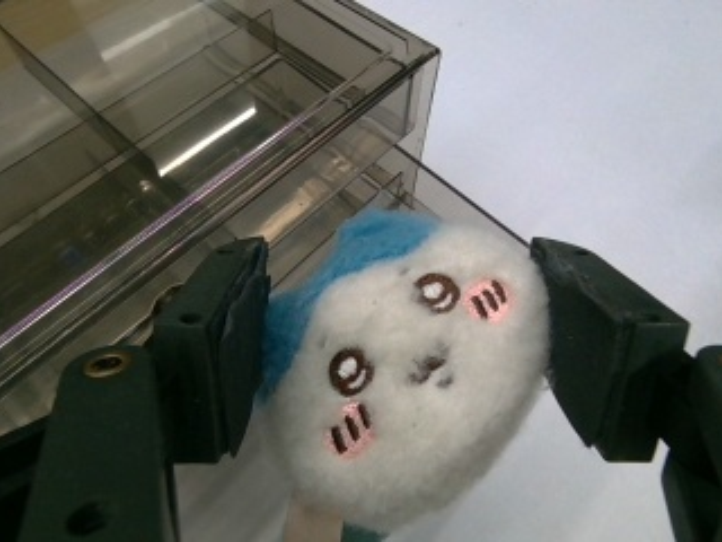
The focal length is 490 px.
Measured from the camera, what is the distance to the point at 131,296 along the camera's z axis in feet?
0.366

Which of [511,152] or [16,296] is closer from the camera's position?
[16,296]

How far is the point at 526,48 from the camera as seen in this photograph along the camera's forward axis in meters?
0.304

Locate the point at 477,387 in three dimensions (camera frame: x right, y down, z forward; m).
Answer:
(0.018, 0.018, 0.074)

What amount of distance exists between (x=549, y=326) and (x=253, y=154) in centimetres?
8.2

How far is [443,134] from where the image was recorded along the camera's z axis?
0.268 m

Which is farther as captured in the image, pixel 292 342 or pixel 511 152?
pixel 511 152

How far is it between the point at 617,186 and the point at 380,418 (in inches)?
9.23

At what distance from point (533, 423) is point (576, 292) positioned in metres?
0.135

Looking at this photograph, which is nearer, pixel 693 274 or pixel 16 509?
pixel 16 509

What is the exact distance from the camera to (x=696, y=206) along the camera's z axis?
0.251 meters

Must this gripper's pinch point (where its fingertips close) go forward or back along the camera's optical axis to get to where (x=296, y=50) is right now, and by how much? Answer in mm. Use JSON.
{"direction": "forward", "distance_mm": 68}

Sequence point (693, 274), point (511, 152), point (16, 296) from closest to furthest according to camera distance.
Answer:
point (16, 296), point (693, 274), point (511, 152)

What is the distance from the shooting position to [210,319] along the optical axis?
0.071 m

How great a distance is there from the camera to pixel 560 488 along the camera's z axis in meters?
0.185

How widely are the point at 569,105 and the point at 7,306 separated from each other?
0.301 metres

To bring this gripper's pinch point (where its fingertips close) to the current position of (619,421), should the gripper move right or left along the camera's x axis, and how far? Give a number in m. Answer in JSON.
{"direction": "right", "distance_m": 0.028}

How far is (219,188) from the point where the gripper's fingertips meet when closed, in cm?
5.3

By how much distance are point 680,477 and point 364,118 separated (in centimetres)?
11.2

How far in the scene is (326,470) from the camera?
73 millimetres

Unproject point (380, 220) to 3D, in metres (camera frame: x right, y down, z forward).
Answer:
(0.004, -0.010, 0.095)

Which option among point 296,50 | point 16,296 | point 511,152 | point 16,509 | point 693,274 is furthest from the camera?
point 511,152

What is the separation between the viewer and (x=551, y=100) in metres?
0.283

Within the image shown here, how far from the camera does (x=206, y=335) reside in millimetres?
69

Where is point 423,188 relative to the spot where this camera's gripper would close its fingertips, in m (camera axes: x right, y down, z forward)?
(0.012, -0.037, 0.063)

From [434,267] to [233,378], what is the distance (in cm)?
3.7

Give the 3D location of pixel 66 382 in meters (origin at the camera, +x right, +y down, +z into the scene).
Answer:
(-0.039, 0.015, 0.065)
